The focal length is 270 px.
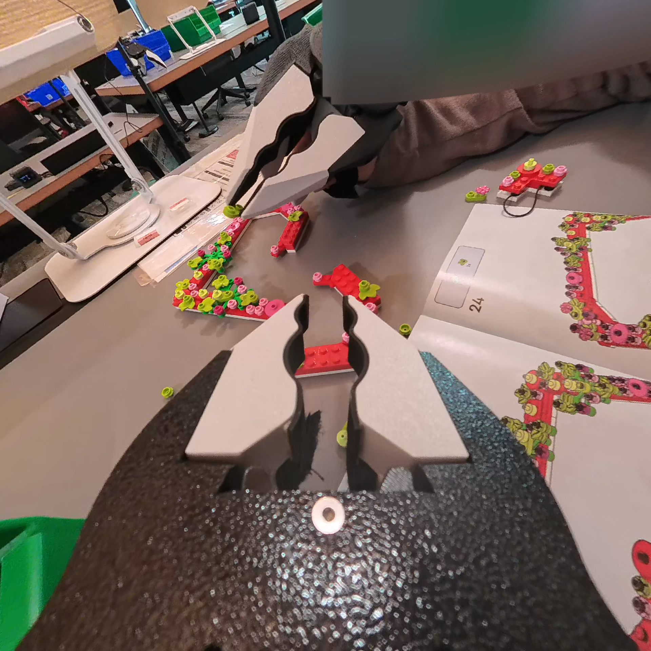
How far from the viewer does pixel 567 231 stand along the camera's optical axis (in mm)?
188

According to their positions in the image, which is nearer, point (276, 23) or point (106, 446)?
point (106, 446)

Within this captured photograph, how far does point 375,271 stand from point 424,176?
0.128 meters

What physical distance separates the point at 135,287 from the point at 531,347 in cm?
34.9

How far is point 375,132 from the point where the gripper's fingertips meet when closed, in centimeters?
12.9

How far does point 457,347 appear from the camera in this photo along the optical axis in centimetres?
16.1

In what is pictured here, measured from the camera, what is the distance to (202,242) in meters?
0.306

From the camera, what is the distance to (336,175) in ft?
0.661

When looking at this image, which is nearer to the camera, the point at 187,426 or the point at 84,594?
the point at 84,594

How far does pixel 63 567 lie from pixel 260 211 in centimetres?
19.9

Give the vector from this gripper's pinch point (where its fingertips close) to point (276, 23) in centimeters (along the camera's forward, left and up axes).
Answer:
(33.9, 8.8, 52.9)

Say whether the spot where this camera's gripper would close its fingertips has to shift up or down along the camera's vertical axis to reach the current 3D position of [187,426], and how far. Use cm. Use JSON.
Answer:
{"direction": "down", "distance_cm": 4.1}

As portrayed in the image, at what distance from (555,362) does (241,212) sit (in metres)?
0.202

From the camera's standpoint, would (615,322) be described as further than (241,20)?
No

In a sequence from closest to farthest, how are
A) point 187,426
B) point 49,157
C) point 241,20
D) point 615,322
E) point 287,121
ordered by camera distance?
point 187,426, point 615,322, point 287,121, point 49,157, point 241,20

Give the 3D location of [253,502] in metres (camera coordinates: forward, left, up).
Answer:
(0.051, 0.013, -0.033)

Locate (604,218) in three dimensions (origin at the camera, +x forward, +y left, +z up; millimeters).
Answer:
(187, -190, 73)

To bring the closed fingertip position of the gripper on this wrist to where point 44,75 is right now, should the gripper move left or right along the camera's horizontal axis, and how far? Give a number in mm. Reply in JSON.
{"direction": "left", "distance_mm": 265}

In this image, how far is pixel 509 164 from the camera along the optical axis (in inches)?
9.65

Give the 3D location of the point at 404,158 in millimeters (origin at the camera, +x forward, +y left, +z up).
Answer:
(251, -72, 153)

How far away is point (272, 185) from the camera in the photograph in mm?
174

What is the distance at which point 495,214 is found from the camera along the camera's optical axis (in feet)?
0.703

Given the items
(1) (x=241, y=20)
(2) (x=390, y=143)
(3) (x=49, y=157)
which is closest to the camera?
(2) (x=390, y=143)

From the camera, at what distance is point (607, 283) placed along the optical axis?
158 millimetres

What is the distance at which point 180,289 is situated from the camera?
248 mm

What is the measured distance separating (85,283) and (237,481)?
0.366 m

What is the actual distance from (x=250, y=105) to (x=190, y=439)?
4.338 metres
